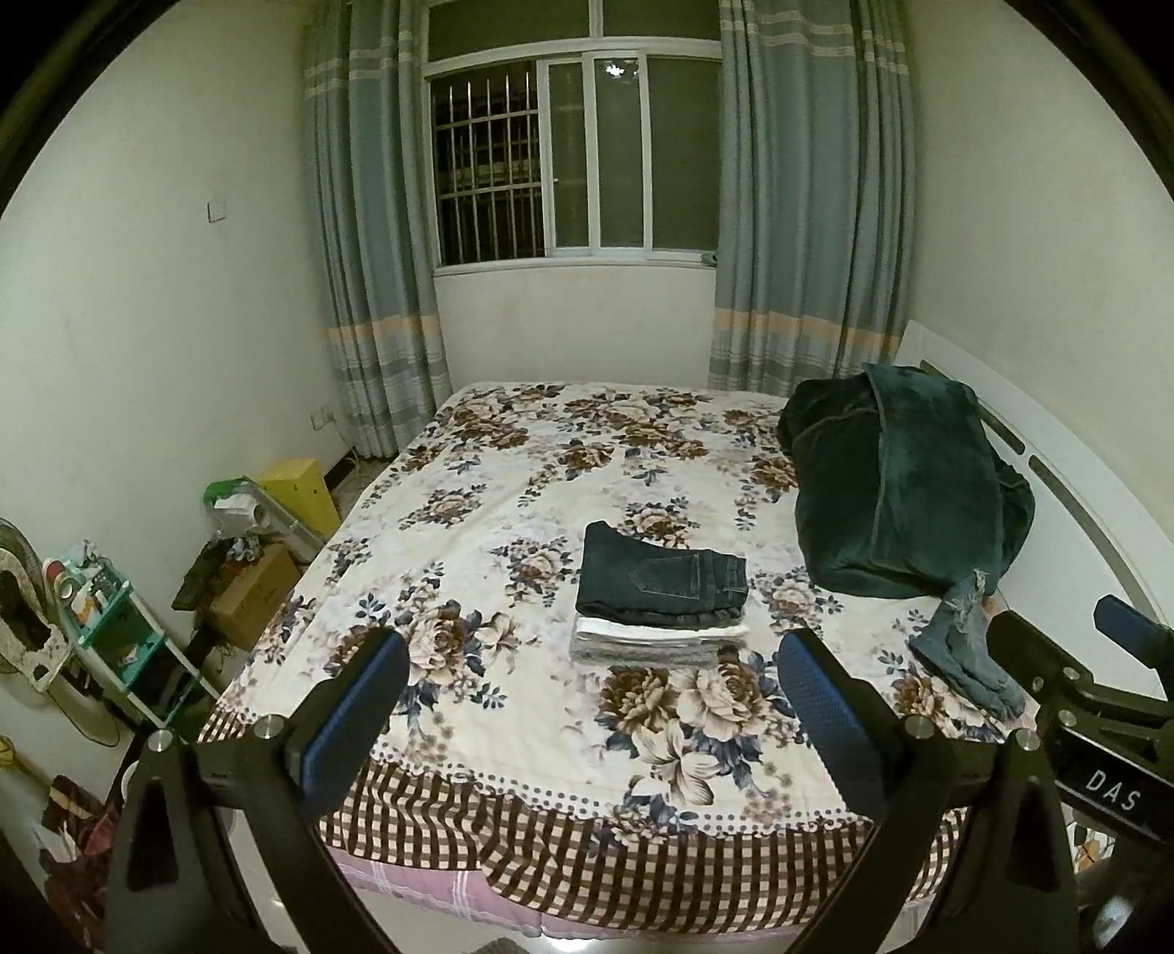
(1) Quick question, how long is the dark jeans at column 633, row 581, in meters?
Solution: approximately 0.292 meters
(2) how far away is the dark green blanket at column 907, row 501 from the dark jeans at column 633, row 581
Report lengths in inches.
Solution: approximately 25.7 inches
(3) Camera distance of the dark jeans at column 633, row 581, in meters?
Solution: approximately 0.779 meters
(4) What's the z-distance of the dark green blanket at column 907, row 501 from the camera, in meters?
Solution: approximately 0.827 meters
